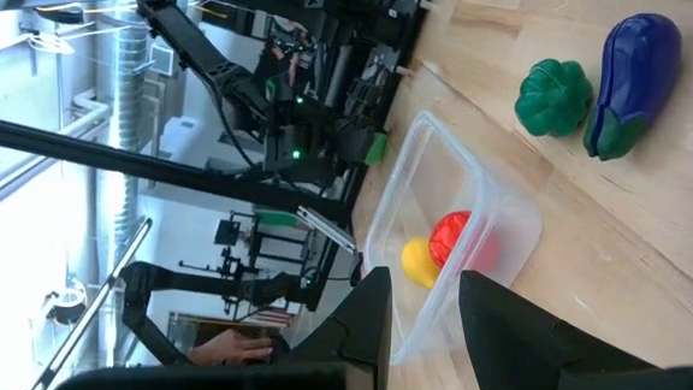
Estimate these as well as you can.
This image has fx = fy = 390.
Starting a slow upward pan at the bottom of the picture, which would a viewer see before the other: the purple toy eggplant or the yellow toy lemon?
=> the yellow toy lemon
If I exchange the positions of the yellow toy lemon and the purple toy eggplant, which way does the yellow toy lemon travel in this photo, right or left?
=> right
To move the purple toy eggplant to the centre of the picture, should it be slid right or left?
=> left
